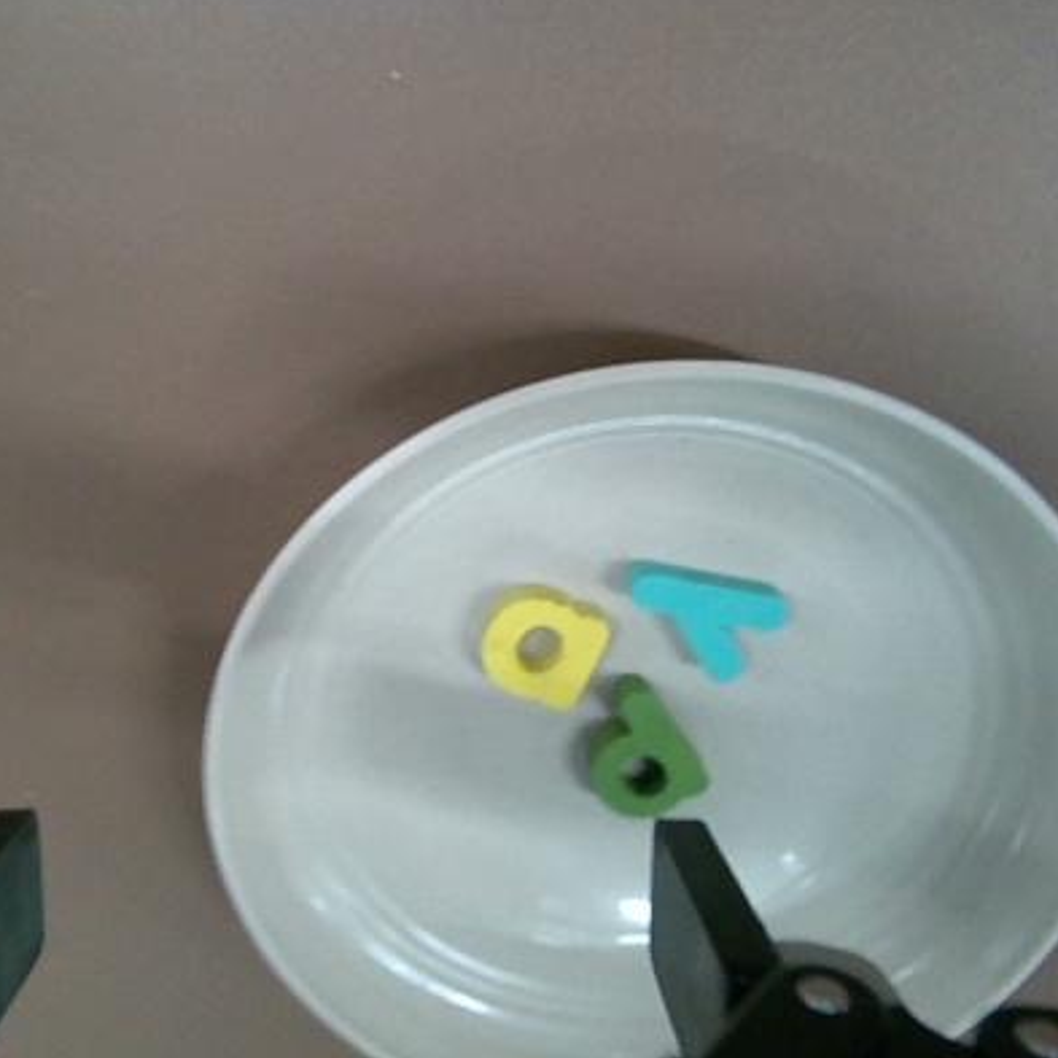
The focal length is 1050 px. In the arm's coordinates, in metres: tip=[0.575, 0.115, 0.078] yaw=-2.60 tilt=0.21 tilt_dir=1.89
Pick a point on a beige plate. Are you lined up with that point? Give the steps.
Beige plate: at (903, 808)
Going straight down, the gripper lands at: (387, 625)
Gap right in the image ≈ 0.122 m
Gap up in the image ≈ -0.050 m
Image right, in the arm's axes = (cos(yaw), sin(yaw)) = (cos(-2.60), sin(-2.60)) = (-0.857, -0.516)
Image up, in the arm's axes = (-sin(yaw), cos(yaw)) = (0.516, -0.857)
Move = gap right × image right + gap up × image up = 0.122 × (-0.857, -0.516) + (-0.050) × (0.516, -0.857) = (-0.130, -0.020) m
Target = tip + move = (0.575, 0.115) + (-0.130, -0.020) = (0.445, 0.095) m
Distance to move = √((-0.130)² + (-0.020)²) = 0.132 m
Lined up (within 0.02 m)? 0.132 ≥ 0.02, so no
